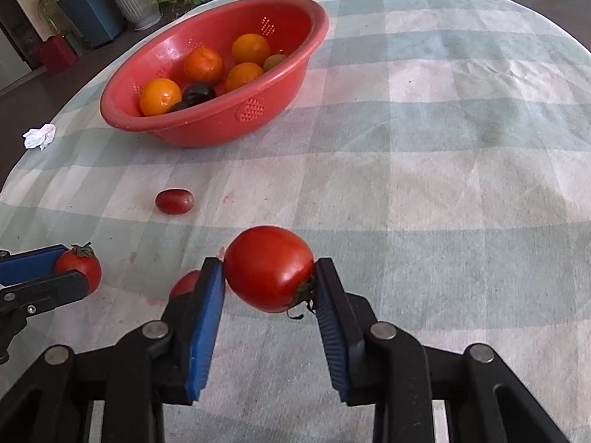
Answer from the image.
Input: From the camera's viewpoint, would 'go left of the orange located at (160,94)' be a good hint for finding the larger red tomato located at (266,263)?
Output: No.
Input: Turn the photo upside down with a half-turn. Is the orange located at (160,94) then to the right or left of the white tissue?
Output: Left.
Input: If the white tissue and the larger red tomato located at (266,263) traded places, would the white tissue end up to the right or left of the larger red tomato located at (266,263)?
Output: Right.
